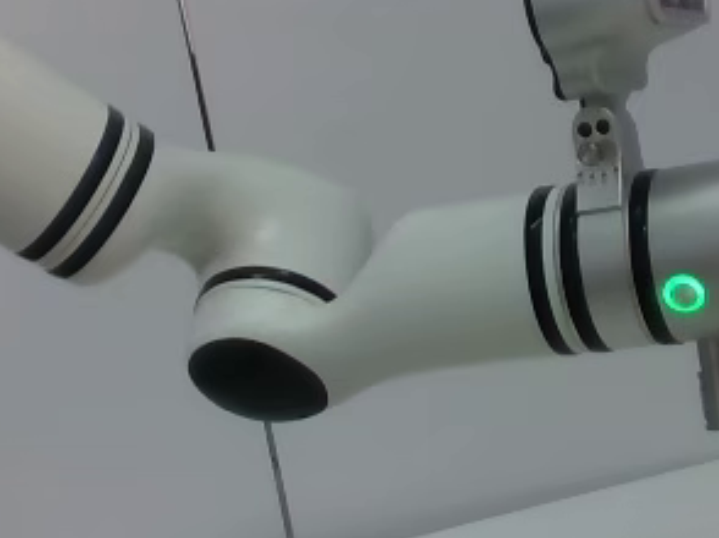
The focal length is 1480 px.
Say the depth of the surface at (52, 453). Give it in mm. Digits only.
850
Estimate the distance from the camera to the surface at (434, 145). Give it in mm. Digits only.
871
What is the direct line distance between the surface at (712, 495) and the surface at (434, 145) in mm? Digits only.
266
distance from camera to the surface at (204, 421) in mm? Digits only.
869
Give an estimate of the distance between the surface at (448, 502) and the surface at (52, 453). Give it in mm. Digits only.
236
Range to the surface at (424, 64) in mm? Digits only.
863
Checking: how far is the surface at (480, 172) from my camera right now in mm? Digits only.
879
